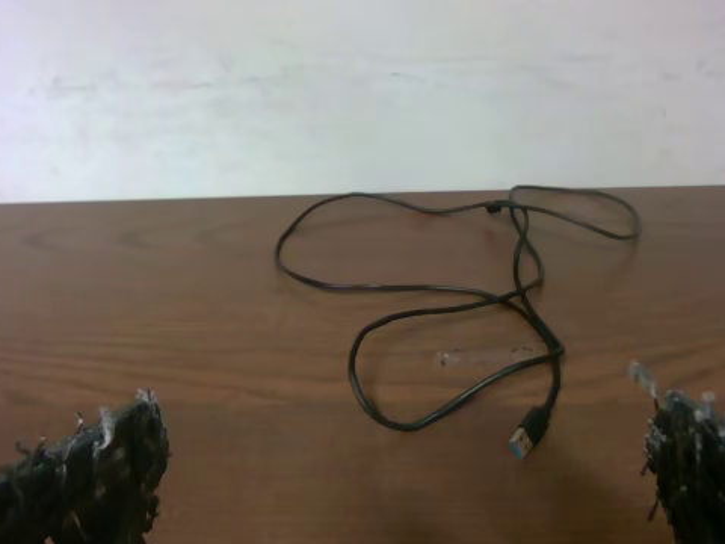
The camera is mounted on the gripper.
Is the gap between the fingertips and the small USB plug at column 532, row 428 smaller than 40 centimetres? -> yes
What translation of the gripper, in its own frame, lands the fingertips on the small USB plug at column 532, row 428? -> right: 8.1 centimetres, down: 13.6 centimetres and forward: 15.5 centimetres
